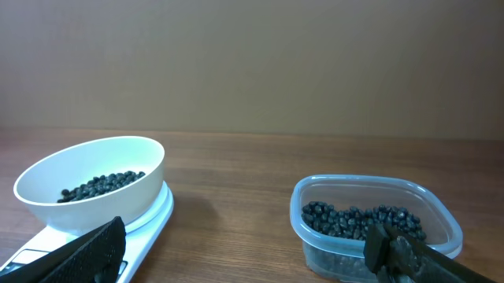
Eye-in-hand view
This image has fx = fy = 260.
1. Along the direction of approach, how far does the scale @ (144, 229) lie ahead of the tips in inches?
approximately 7.0 inches
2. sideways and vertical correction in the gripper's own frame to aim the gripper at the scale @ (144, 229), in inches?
left 5.3 inches, then down 6.6 inches
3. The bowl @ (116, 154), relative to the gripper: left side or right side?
left
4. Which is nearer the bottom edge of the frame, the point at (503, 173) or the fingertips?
the fingertips
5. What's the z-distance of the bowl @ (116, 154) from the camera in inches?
approximately 15.6 inches
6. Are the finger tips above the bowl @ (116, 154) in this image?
no
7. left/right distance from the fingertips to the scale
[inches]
left 5.3 inches
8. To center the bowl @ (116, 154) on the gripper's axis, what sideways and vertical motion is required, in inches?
left 8.3 inches, then down 4.4 inches
